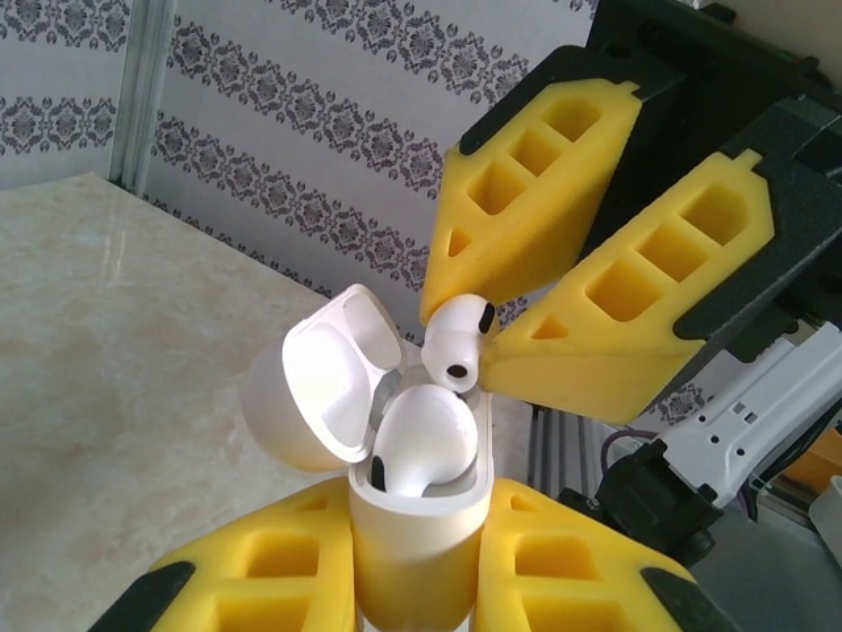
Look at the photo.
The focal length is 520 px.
[INFO] the seated white earbud near column 425, row 441 width across: 15 millimeters
[INFO] the seated white earbud near column 425, row 441 distance from lens: 74 millimeters
